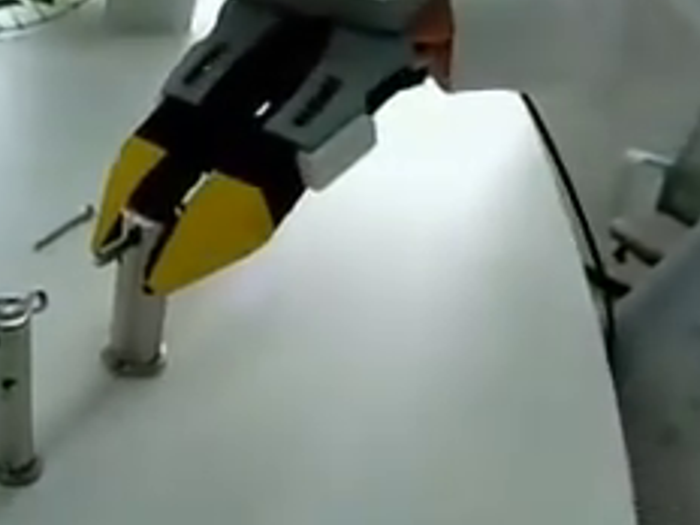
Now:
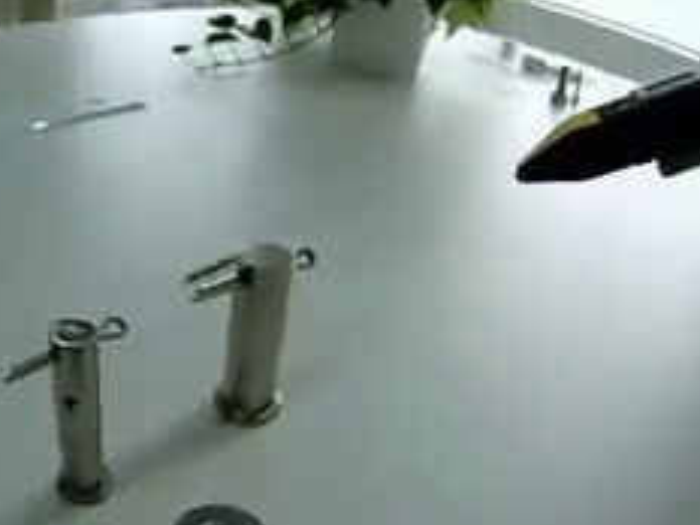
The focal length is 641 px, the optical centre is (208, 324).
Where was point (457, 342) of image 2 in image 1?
[298, 276]
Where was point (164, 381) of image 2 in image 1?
[47, 350]
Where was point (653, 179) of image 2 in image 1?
[435, 108]
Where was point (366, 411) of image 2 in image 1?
[240, 350]
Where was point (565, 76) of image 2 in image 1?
hidden
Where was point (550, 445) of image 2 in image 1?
[405, 357]
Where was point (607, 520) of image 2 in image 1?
[472, 414]
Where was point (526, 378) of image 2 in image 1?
[367, 301]
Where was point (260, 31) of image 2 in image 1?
out of view
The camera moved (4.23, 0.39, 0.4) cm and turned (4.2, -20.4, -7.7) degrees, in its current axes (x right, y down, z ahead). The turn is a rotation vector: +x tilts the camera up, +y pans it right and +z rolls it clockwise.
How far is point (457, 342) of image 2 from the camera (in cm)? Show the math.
Match in image 1: (298, 276)
Lens distortion: too large to triangulate
Depth: about 29.2 cm
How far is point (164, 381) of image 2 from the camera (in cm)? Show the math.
Match in image 1: (47, 350)
Lens distortion: small
Without the rotation = (47, 350) rotated by (-4.2, 20.4, 7.7) degrees = (273, 390)
Shift in x = 273 - 164 = 109 px
Pixels from centre = 273 - 208 = 65 px
Depth = (focal length * move right - pixels from centre * move ahead) / shift = (641 * 4.23 - 65 * 0.4) / 109 = (2711.43 - 26) / 109 = 2685.43 / 109 = 24.6 cm
